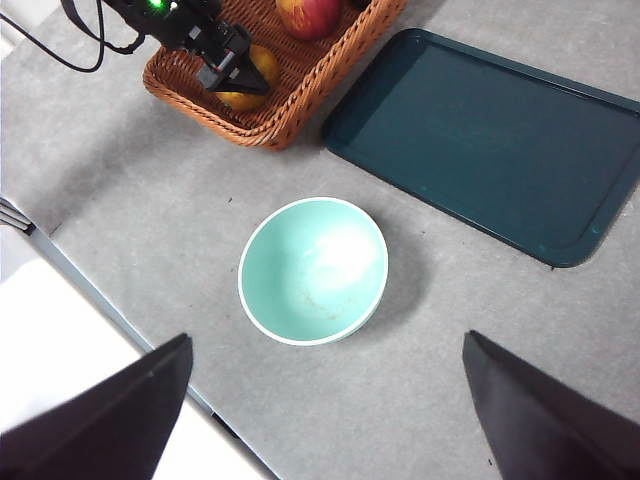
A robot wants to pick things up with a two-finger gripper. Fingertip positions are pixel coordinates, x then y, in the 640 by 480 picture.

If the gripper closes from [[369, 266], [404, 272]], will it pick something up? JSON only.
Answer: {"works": true}

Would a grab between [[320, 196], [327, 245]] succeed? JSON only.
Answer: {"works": true}

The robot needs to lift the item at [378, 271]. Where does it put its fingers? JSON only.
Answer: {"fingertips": [[332, 307], [340, 357]]}

